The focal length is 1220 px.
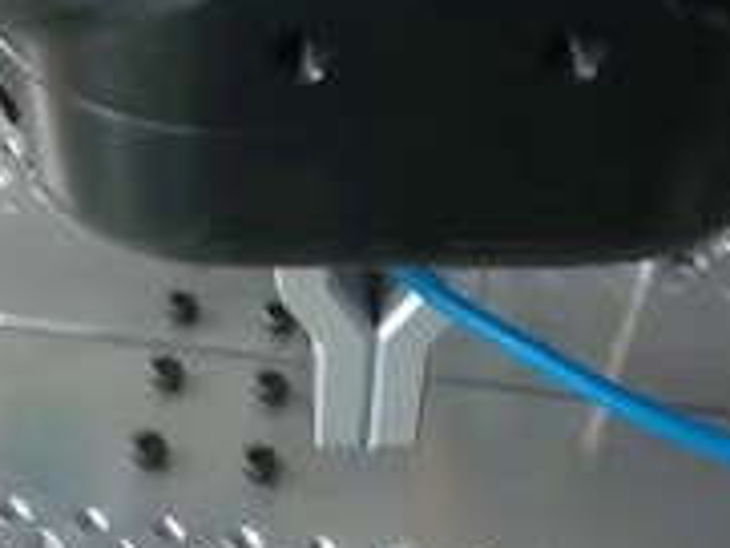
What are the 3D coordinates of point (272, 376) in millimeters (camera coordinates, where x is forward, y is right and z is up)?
(351, -27, -30)

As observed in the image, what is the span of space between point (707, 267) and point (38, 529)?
0.793 ft

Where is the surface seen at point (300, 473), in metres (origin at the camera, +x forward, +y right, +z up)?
(0.329, -0.017, -0.054)

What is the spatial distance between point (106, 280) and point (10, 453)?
3.01 inches

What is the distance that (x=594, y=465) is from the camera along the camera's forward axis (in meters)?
0.346

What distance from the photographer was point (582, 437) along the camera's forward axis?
1.162 feet

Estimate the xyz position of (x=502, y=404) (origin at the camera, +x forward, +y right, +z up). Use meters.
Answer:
(0.359, 0.040, -0.038)

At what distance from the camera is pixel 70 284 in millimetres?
376

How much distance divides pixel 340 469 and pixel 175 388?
5.4 centimetres

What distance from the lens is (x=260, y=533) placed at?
12.25 inches

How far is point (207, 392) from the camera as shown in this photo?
34.7 cm

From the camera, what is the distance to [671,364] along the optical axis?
1.260ft

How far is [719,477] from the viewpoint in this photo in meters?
0.349

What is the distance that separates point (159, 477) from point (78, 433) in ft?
0.089

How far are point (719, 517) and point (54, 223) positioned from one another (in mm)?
222

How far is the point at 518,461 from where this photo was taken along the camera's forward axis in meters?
0.343

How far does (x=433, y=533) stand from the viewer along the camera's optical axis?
31.9 cm
